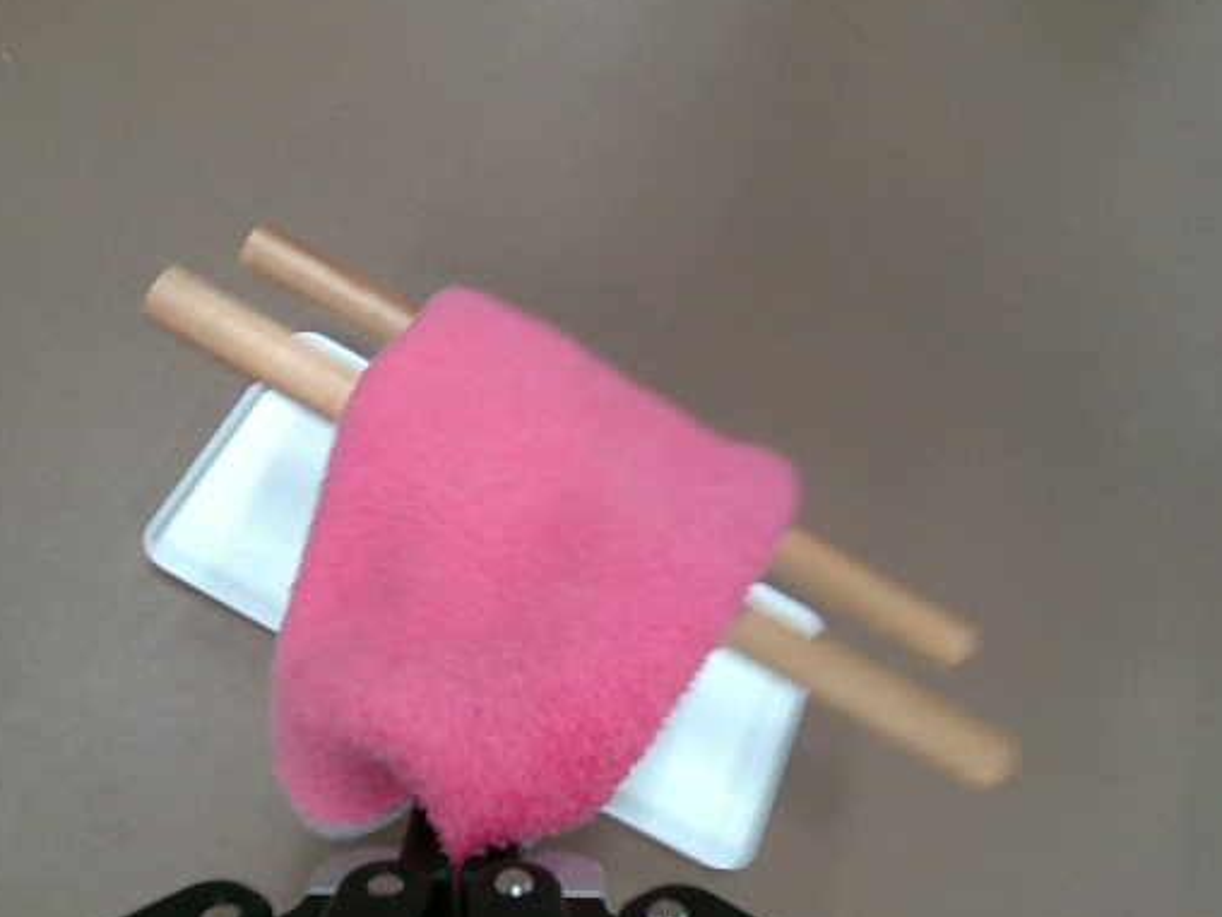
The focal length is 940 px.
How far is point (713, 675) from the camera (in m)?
0.361
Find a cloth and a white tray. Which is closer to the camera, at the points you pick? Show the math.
Cloth: pixel (540, 542), depth ≈ 16.2 cm
White tray: pixel (229, 530), depth ≈ 33.2 cm
Compare the depths: 16.2 < 33.2
Closer to the camera: cloth
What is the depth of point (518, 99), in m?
0.443
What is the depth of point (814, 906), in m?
0.339
